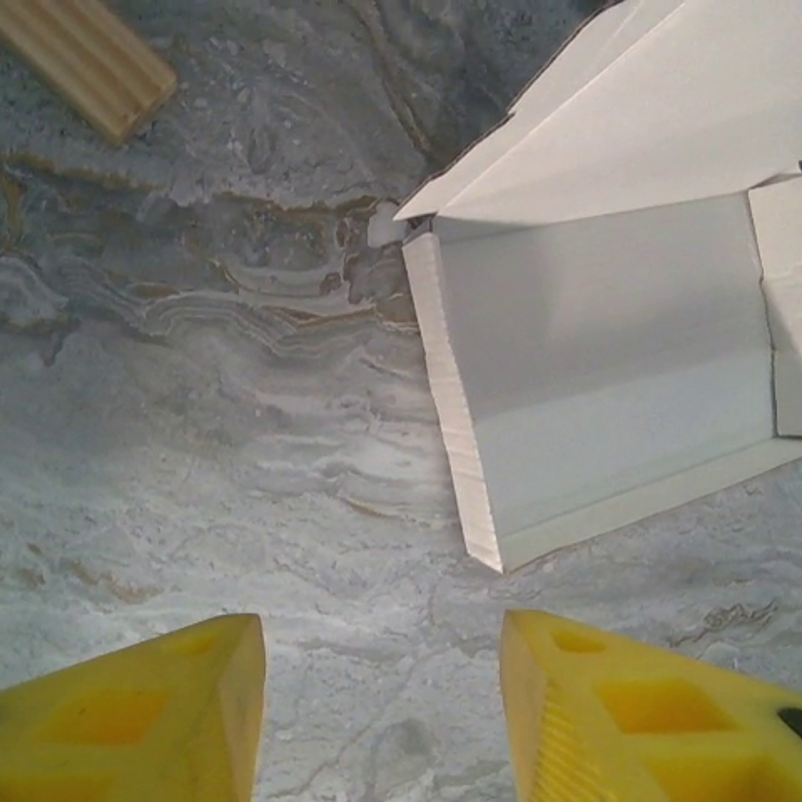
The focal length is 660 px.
Compared to the paper box near [620, 276], is the ribbed wooden block near [74, 42] more to the left or to the right in this photo?
Answer:
Left
i need to know: does the ribbed wooden block near [74, 42] go farther from the camera or closer to the camera when it's moved to the paper box near [620, 276]?
Answer:
Farther
For reaching the paper box near [620, 276], does the ribbed wooden block near [74, 42] go up or down in the picture?
Answer:
Down
